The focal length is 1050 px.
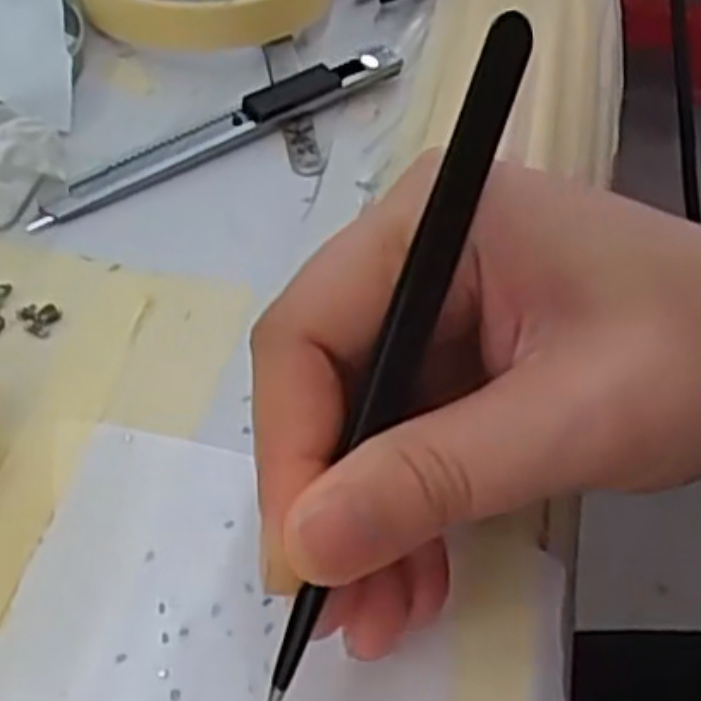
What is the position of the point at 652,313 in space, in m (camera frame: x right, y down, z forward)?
(0.052, -0.006, 0.184)

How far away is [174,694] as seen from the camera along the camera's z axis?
0.197 metres

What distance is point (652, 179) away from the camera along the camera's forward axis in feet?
2.162

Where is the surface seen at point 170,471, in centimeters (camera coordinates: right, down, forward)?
(-4.0, 2.7, 23.1)

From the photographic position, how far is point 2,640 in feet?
0.650

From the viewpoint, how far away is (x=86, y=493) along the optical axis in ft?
0.737

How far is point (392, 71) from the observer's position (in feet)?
1.111

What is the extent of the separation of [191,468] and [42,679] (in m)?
0.055

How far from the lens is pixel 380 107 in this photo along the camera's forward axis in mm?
329

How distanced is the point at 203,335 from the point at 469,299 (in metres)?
0.091

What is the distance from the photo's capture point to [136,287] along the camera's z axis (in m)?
0.267

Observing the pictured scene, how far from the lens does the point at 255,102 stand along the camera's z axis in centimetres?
31.1

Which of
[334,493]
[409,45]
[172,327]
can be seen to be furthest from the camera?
[409,45]

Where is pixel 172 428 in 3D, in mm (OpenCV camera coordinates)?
(-41, 18, 239)

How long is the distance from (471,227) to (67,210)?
0.452 feet

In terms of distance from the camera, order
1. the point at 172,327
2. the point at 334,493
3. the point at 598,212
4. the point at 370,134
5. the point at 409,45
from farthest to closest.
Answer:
1. the point at 409,45
2. the point at 370,134
3. the point at 172,327
4. the point at 598,212
5. the point at 334,493

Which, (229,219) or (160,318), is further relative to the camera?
(229,219)

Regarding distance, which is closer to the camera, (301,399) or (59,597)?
(301,399)

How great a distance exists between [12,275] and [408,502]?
0.139 metres

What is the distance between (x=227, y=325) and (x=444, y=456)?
0.101 metres

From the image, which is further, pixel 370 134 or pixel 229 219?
pixel 370 134

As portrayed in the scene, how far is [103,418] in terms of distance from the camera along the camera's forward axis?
238mm

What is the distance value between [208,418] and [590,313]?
0.095 metres
